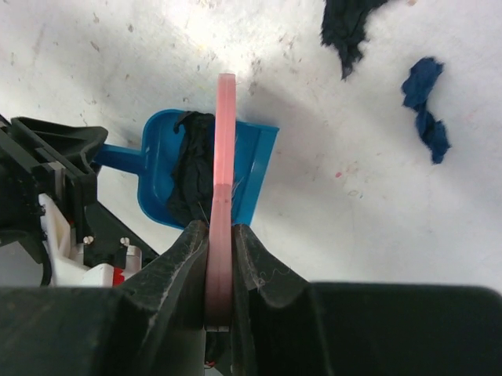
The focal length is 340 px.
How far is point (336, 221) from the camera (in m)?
0.303
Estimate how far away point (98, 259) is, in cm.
18.2
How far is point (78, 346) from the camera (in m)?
0.029
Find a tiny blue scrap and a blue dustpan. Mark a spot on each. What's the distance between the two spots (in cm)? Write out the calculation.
Tiny blue scrap: at (427, 70), depth ≈ 22.0 cm
Blue dustpan: at (148, 162), depth ≈ 31.4 cm
Offset in the image plane ≈ 21.0 cm
Depth offset = 31.4 - 22.0 = 9.4 cm
Distance = √(offset in the image plane² + depth offset²) = √(21.0² + 9.4²) = 23.0 cm
